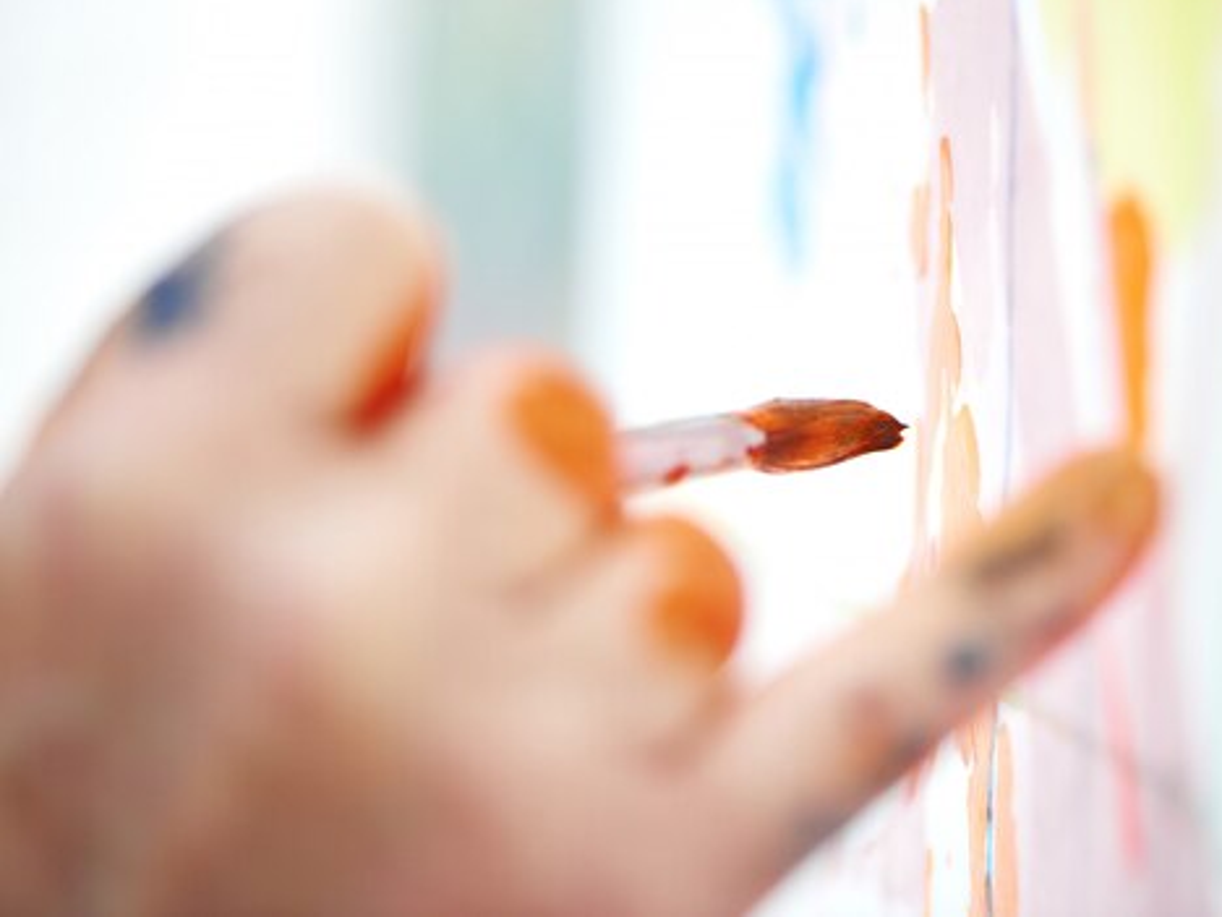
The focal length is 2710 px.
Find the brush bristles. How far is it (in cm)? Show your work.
Location: (818, 434)
Edges: (750, 450), (904, 427)
Apparent span = √((904 − 750)² + (450 − 427)²) = 156 px
True span ≈ 1.6 cm
Distance from the camera = focal length × true span ÷ apparent span = 2710 × 1.6 ÷ 156 = 27.8 cm
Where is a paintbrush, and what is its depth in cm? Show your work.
Location: (755, 442)
Edges: (620, 458), (902, 424)
Apparent span = √((902 − 620)² + (458 − 424)²) = 284 px
True span ≈ 2.9 cm
Distance from the camera = focal length × true span ÷ apparent span = 2710 × 2.9 ÷ 284 = 27.7 cm
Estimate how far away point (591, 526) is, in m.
0.23
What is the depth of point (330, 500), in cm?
22.2
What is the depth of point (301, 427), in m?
0.23
